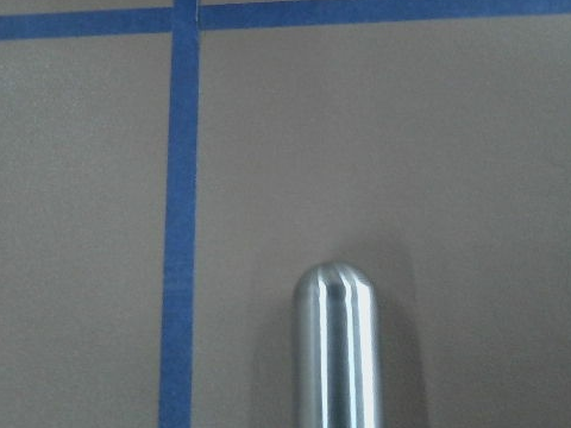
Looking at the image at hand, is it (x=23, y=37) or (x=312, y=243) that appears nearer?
(x=312, y=243)

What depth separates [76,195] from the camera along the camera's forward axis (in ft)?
0.610

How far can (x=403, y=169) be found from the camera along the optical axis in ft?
0.583

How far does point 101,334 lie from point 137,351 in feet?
0.042

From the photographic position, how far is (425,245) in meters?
0.172

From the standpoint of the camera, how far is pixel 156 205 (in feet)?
0.599

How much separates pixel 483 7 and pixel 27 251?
0.173 meters

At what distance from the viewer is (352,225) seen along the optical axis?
175 mm

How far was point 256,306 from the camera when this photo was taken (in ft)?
0.567

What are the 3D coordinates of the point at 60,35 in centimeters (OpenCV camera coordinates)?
(-8.0, -6.4, 19.9)

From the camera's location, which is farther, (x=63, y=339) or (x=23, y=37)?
(x=23, y=37)

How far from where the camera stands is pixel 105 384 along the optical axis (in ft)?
0.564

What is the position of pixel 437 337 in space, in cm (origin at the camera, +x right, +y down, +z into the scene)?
(4.6, 3.7, 16.6)

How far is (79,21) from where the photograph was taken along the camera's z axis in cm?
19.9

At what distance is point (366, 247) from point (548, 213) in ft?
0.189

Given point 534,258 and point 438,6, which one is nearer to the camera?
point 534,258

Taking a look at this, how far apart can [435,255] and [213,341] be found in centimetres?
7.4

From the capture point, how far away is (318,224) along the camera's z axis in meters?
0.176

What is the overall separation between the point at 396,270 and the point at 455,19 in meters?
0.088

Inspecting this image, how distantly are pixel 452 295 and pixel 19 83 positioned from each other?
163 millimetres

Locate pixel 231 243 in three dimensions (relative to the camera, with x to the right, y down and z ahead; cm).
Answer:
(-1.7, 0.9, 17.8)
